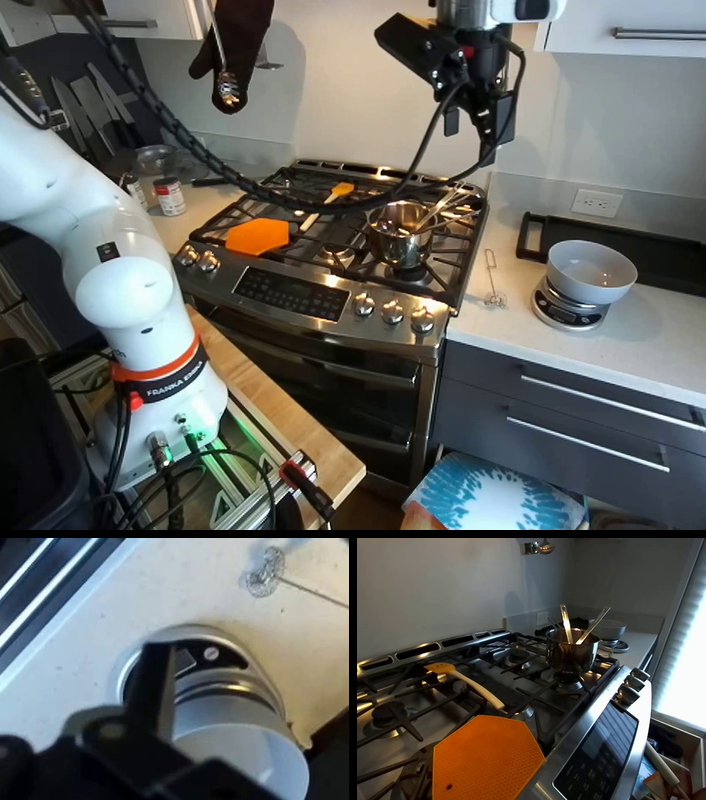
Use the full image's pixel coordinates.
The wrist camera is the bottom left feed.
I want to know how far the scale near (227, 666) is from the bowl near (250, 749). Answer in inches. Roughly is fine. Answer in JSON. Answer: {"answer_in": 4}
Okay, the spot at pixel (111, 773) versus the scale near (227, 666): which one's closer to the camera? Answer in JSON. Answer: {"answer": "spot at pixel (111, 773)"}
Along the viewing direction, how far away is the spot at pixel (126, 729)? Answer in inches. Roughly is fine. Answer in JSON. Answer: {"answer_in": 5}
Is it the case that the bowl near (250, 749) lies farther from the camera than the spot at pixel (3, 579)? Answer in JSON. Answer: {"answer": false}
I want to know how far the spot at pixel (126, 729) is from the spot at pixel (229, 566). Answer in inches. Roughly is fine. Answer in JSON. Answer: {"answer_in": 20}
How much distance separates the camera from the spot at pixel (83, 796)? Answer in inches. Roughly is fine. Answer in JSON. Answer: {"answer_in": 5}
